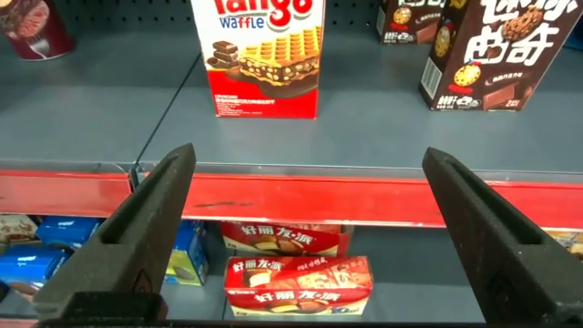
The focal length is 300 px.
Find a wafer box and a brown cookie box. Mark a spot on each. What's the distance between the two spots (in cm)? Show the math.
Wafer box: pixel (260, 35), depth ≈ 24.1 cm
Brown cookie box: pixel (498, 39), depth ≈ 24.9 cm
Gap in the image plane ≈ 20.1 cm
Depth gap = 24.9 − 24.1 = 0.8 cm
Distance = √(gap in the image plane² + depth gap²) = √(20.1² + 0.8²) = 20.1 cm
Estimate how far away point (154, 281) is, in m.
0.084
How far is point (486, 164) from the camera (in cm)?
24.6
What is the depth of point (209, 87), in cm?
33.9
